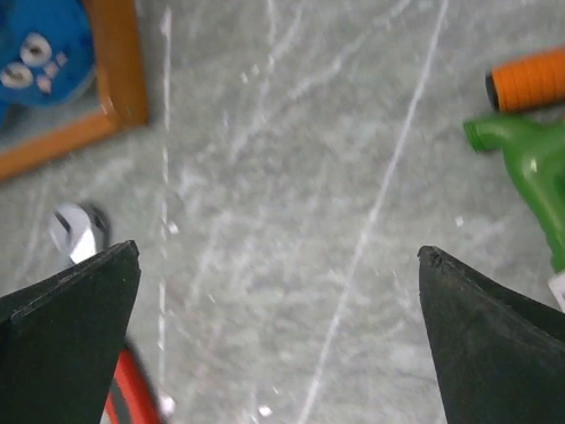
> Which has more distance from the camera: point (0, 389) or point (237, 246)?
point (237, 246)
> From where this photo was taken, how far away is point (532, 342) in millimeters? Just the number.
77
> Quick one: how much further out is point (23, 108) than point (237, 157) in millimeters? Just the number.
100
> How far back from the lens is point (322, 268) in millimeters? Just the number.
317
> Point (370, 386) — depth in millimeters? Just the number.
298
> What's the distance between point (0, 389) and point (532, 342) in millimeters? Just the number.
87
